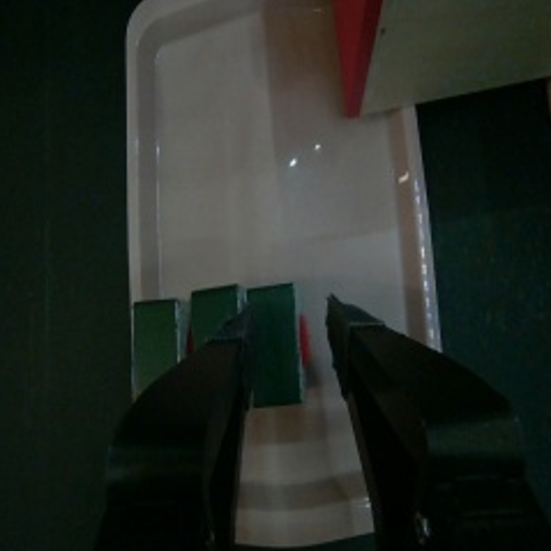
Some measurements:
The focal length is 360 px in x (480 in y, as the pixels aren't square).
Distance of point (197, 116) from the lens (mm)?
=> Its depth is about 196 mm.
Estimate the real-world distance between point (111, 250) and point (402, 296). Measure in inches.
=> About 5.9 in, straight-line.
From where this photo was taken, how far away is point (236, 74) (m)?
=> That's 0.196 m.
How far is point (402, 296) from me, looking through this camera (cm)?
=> It's about 17.3 cm away.
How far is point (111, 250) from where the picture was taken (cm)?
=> Close to 19.3 cm.
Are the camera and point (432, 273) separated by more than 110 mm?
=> yes
